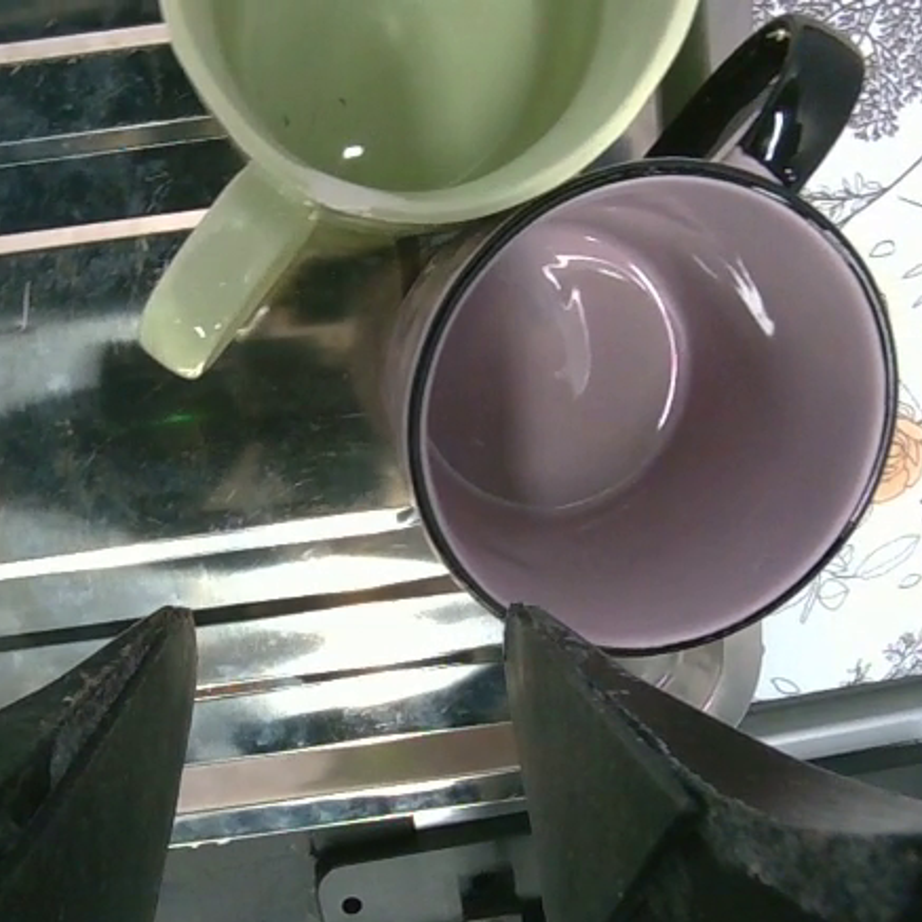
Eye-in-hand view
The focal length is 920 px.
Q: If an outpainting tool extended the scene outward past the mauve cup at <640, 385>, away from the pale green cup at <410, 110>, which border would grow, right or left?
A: Right.
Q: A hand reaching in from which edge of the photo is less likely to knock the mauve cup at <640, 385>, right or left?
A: Left.
